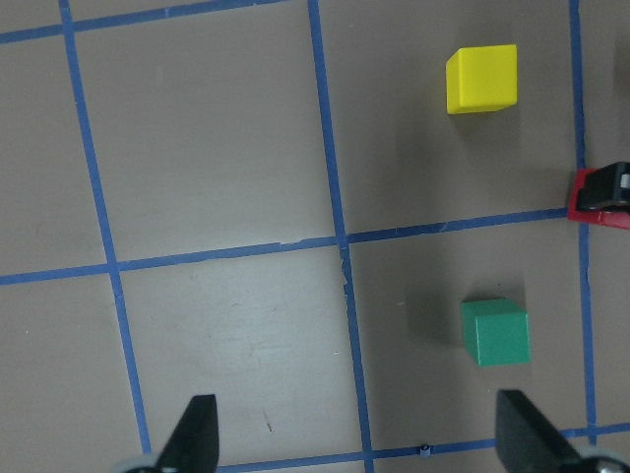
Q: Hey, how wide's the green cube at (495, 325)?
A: 5.9 cm.
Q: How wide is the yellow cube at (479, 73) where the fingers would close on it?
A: 5.9 cm.
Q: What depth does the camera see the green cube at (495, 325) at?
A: 42.2 cm.
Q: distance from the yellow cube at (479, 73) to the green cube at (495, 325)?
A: 22.5 cm.
